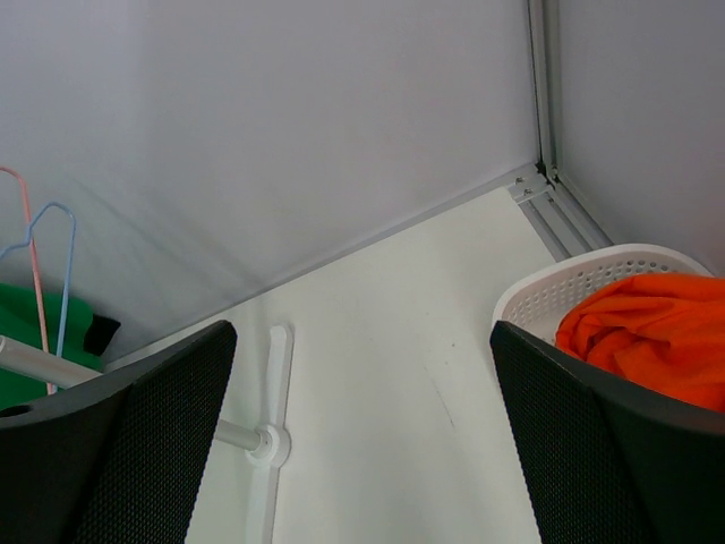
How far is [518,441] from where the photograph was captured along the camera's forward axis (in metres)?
0.126

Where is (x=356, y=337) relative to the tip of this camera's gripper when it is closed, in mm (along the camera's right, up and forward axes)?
(-16, -76, 523)

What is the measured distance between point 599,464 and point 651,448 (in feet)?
0.058

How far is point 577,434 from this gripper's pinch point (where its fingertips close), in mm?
76

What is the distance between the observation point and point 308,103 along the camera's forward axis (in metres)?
0.569

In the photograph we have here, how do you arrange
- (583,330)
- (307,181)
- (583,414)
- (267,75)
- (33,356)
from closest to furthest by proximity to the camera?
(583,414) → (33,356) → (583,330) → (267,75) → (307,181)

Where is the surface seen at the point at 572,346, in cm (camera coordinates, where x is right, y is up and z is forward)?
(19.9, -6.9, 42.7)

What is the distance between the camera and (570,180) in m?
0.704

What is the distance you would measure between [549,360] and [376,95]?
1.786 feet

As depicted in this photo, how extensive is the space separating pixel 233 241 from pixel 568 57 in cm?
54.3

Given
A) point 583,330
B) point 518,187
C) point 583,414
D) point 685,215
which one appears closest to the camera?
point 583,414

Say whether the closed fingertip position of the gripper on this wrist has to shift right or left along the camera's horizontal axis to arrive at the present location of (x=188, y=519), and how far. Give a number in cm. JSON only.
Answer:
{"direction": "left", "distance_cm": 4.6}

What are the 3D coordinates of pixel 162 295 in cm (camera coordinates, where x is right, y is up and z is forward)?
(-35.4, -3.4, 76.0)

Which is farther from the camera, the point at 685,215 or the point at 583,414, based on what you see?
the point at 685,215

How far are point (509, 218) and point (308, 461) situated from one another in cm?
46.3

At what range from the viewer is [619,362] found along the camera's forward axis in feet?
1.235

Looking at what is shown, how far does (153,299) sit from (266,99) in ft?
1.371

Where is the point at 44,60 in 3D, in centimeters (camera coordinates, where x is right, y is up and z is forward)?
(-33.9, 22.5, 46.0)

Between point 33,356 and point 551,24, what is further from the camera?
point 551,24

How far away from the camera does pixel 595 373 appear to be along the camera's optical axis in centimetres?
9.9

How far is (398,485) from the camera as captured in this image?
53.4 centimetres

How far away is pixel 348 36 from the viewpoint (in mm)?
518

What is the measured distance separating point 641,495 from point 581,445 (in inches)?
0.76

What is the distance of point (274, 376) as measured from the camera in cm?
66.6

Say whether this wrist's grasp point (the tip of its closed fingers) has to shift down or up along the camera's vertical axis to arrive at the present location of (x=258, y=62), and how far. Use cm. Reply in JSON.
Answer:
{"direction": "up", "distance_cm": 26.5}

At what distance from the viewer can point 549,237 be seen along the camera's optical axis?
0.654m

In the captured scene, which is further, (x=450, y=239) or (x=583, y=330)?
(x=450, y=239)
